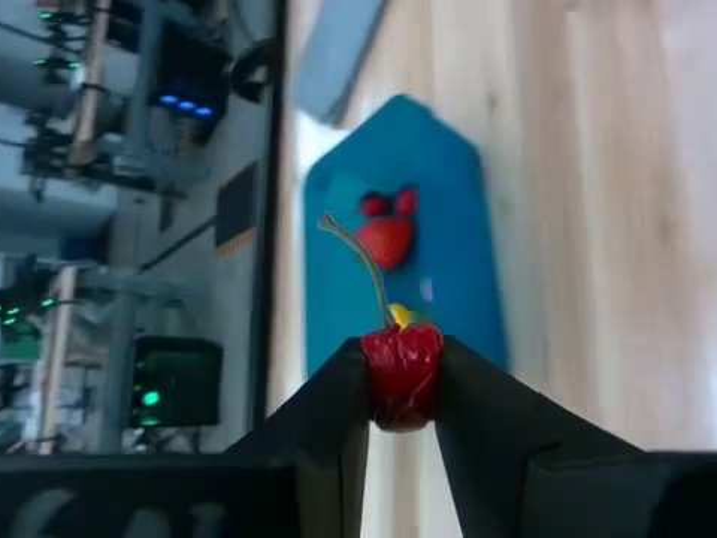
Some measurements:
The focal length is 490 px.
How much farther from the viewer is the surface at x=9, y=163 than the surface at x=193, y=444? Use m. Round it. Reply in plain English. Roughly 0.8 m.
